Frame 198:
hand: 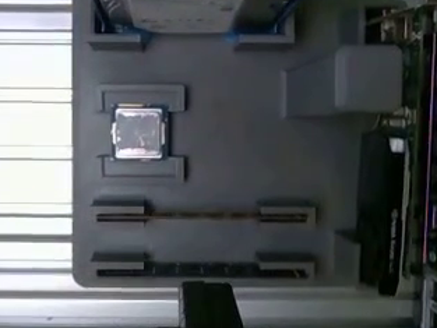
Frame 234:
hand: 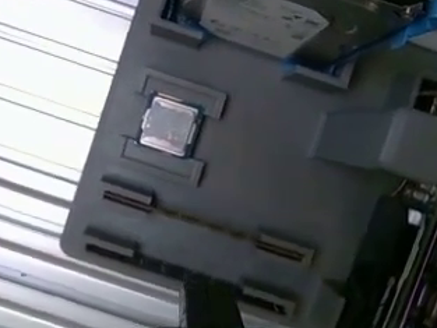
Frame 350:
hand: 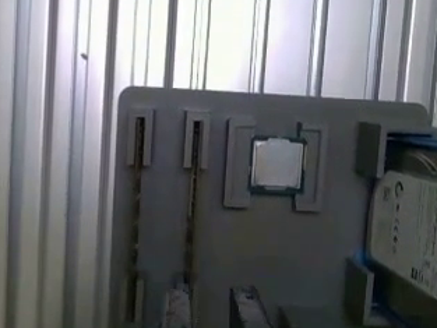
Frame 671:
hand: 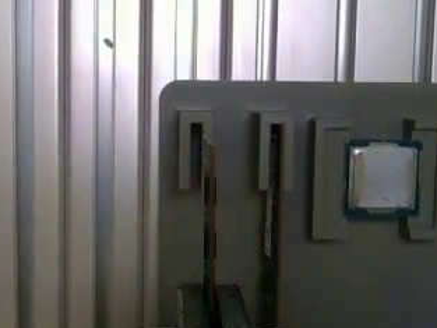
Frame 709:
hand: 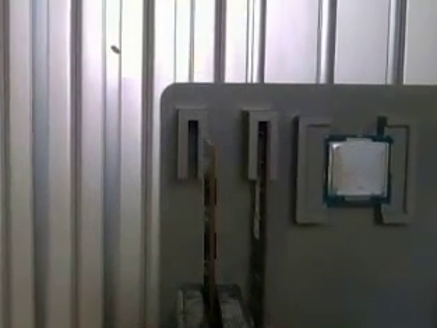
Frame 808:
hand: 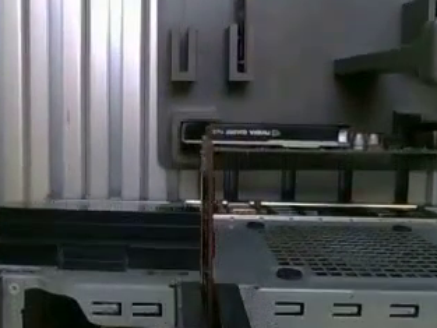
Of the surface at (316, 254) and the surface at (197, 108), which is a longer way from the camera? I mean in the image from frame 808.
surface at (197, 108)
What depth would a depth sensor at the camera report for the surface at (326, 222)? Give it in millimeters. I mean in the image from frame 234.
383
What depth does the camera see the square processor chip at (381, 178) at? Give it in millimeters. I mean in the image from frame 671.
268
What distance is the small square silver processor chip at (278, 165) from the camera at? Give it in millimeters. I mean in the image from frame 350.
363
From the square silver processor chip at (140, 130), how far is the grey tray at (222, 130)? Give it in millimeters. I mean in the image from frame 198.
56
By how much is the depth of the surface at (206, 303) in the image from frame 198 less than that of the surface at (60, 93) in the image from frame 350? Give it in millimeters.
208
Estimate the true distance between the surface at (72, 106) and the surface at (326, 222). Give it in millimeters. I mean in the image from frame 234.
189
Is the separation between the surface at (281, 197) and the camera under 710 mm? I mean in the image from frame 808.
Yes.
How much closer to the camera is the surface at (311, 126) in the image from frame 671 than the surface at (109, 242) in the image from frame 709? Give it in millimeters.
41
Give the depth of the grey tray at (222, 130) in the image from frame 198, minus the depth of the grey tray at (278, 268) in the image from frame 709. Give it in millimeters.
58
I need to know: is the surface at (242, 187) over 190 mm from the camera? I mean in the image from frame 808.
Yes.
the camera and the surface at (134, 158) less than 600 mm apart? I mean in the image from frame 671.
Yes.
